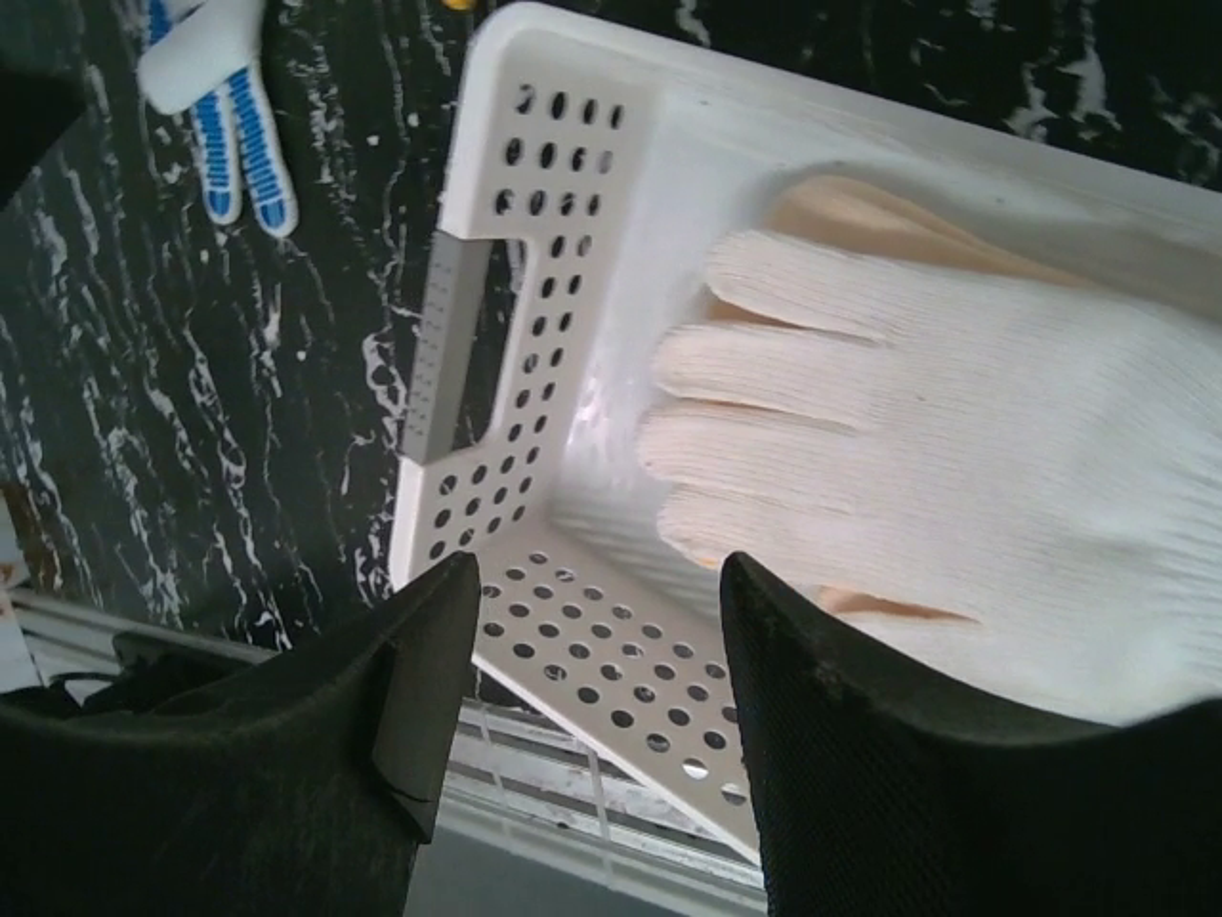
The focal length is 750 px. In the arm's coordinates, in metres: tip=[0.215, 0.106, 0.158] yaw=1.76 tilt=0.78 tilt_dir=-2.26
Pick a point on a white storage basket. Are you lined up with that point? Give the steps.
White storage basket: at (613, 148)
Spot straight below the gripper: (794, 440)
Offset right in the picture ≈ -0.071 m
Offset up in the picture ≈ 0.093 m
Picture right, in the arm's axes = (cos(yaw), sin(yaw)) = (cos(1.76), sin(1.76)) = (-0.188, 0.982)
Picture up, in the arm's axes = (-sin(yaw), cos(yaw)) = (-0.982, -0.188)
Move = offset right × picture right + offset up × picture up = -0.071 × (-0.188, 0.982) + 0.093 × (-0.982, -0.188) = (-0.078, -0.087) m
New position = tip + move = (0.215, 0.106) + (-0.078, -0.087) = (0.137, 0.019) m
Length of the move = √((-0.078)² + (-0.087)²) = 0.117 m
Lined up (within 0.02 m)? 0.117 ≥ 0.02, so no
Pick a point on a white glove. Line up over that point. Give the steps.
White glove: at (982, 447)
Spot straight below the gripper: (794, 440)
Offset right in the picture ≈ 0.056 m
Offset up in the picture ≈ 0.007 m
Picture right, in the arm's axes = (cos(yaw), sin(yaw)) = (cos(1.76), sin(1.76)) = (-0.188, 0.982)
Picture up, in the arm's axes = (-sin(yaw), cos(yaw)) = (-0.982, -0.188)
Move = offset right × picture right + offset up × picture up = 0.056 × (-0.188, 0.982) + 0.007 × (-0.982, -0.188) = (-0.017, 0.054) m
New position = tip + move = (0.215, 0.106) + (-0.017, 0.054) = (0.198, 0.160) m
Length of the move = √((-0.017)² + 0.054²) = 0.057 m
Lined up before moving (within 0.02 m)? 0.057 ≥ 0.02, so no
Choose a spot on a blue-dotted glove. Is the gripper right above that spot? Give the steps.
Blue-dotted glove: at (210, 75)
Spot straight below the gripper: (794, 440)
Offset right in the picture ≈ -0.305 m
Offset up in the picture ≈ 0.139 m
Picture right, in the arm's axes = (cos(yaw), sin(yaw)) = (cos(1.76), sin(1.76)) = (-0.188, 0.982)
Picture up, in the arm's axes = (-sin(yaw), cos(yaw)) = (-0.982, -0.188)
Move = offset right × picture right + offset up × picture up = -0.305 × (-0.188, 0.982) + 0.139 × (-0.982, -0.188) = (-0.079, -0.326) m
New position = tip + move = (0.215, 0.106) + (-0.079, -0.326) = (0.136, -0.220) m
Length of the move = √((-0.079)² + (-0.326)²) = 0.335 m
Lined up (within 0.02 m)? 0.335 ≥ 0.02, so no
